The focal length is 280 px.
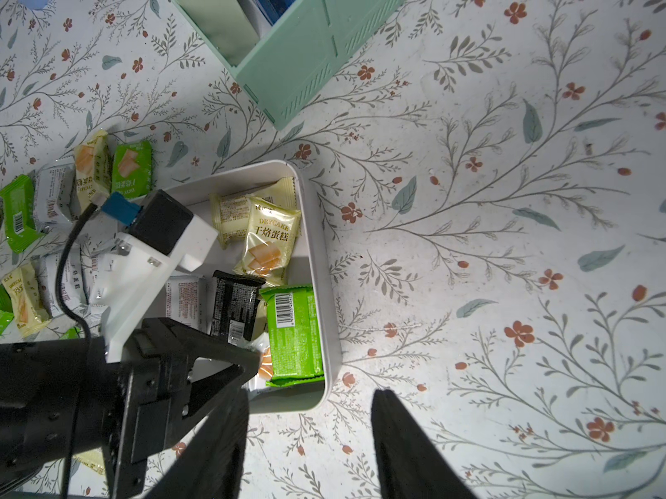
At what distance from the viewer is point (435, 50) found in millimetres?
260

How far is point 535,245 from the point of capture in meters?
0.24

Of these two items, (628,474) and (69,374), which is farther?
(628,474)

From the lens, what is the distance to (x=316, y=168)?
277 millimetres

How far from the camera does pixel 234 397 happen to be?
3.42 inches

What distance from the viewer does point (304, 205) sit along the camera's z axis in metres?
0.22

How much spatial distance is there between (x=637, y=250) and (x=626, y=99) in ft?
0.35

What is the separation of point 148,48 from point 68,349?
13.67 inches

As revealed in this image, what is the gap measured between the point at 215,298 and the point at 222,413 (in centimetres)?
20.8

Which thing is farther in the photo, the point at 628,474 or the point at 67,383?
the point at 628,474

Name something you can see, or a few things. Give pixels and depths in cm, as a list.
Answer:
- floral tabletop (531, 216): 23.9 cm
- barcoded green packet (295, 332): 23.3 cm
- black packet (234, 308): 26.4 cm

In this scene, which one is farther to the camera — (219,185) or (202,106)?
(202,106)

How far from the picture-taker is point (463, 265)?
0.808 ft

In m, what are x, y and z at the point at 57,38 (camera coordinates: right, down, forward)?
(-0.389, -0.279, 0.360)

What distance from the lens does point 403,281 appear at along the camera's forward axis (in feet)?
0.83

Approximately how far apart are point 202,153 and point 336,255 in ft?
0.62

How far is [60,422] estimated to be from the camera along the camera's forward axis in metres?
0.14

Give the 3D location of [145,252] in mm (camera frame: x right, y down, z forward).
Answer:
(-108, 1, 153)
